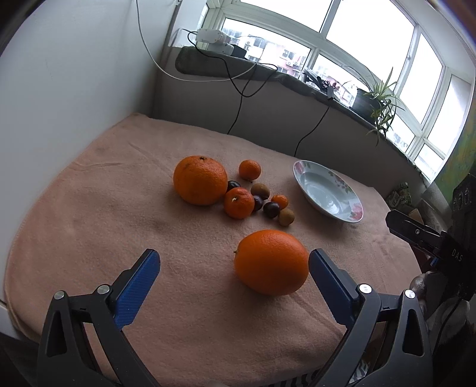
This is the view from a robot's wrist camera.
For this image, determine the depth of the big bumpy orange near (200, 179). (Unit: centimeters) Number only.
21
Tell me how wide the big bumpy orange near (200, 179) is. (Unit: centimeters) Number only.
7
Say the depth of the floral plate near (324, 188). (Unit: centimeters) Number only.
38
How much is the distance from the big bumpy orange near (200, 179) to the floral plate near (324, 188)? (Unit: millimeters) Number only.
293
